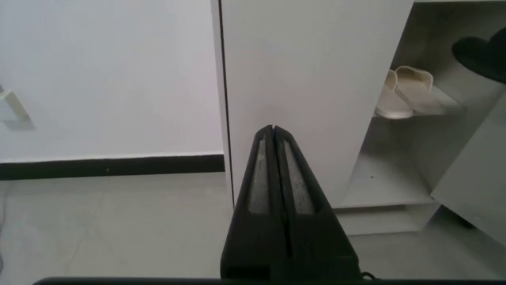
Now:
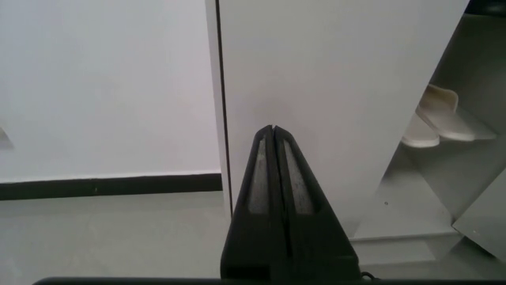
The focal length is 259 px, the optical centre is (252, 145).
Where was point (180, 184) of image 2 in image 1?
[185, 164]
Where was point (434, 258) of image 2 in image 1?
[416, 228]
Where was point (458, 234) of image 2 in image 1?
[436, 203]
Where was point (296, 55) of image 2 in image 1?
[283, 30]
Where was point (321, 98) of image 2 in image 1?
[305, 68]
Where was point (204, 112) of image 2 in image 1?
[207, 95]
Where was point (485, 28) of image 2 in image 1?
[454, 16]
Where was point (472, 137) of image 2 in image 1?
[442, 111]
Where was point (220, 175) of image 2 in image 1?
[222, 158]
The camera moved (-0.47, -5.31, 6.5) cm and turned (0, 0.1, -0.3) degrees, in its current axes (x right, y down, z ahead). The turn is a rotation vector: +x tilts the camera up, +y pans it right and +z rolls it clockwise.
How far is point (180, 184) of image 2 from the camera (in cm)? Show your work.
In image 1: (185, 164)
Lens distortion: small
Corrected for the turn = (185, 164) rotated by (0, -0.1, 0.3) degrees = (184, 164)
Disparity in y = 164 - 184 = -20 px
Pixels from centre = 164 - 145 = 19 px
Depth = (focal length * move down - pixels from centre * move ahead) / disparity = (259 * (-5.31) - 19 * 6.5) / (-20) = (-1375.29 - 123.5) / (-20) = -1498.79 / (-20) = 74.9 cm
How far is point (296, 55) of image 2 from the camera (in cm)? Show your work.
In image 1: (283, 30)
Lens distortion: small
Corrected for the turn = (283, 30) rotated by (0, -0.1, 0.3) degrees = (283, 30)
Disparity in y = 30 - 55 = -25 px
Pixels from centre = 30 - 145 = -115 px
Depth = (focal length * move down - pixels from centre * move ahead) / disparity = (259 * (-5.31) - (-115) * 6.5) / (-25) = (-1375.29 - (-747.5)) / (-25) = -627.79 / (-25) = 25.1 cm
